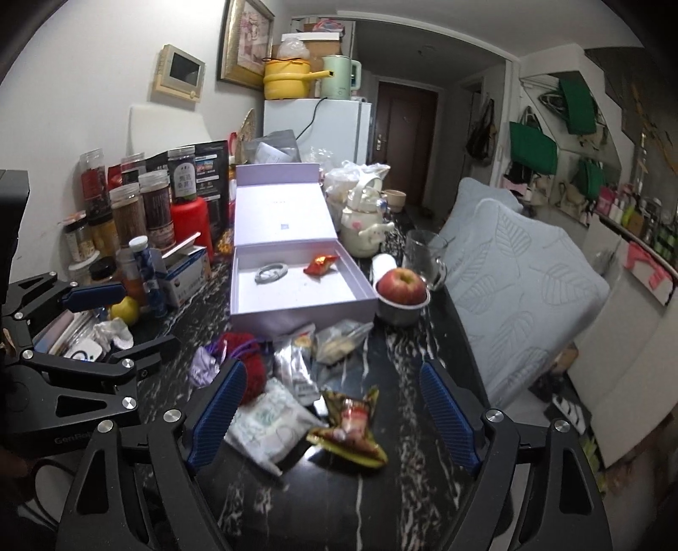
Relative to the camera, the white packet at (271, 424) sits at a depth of 9.1 in.
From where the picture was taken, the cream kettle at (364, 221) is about 21.8 in away.
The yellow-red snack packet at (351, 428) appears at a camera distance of 8.6 in.
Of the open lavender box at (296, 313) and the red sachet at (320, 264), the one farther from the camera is the red sachet.
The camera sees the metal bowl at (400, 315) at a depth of 15.6 in.
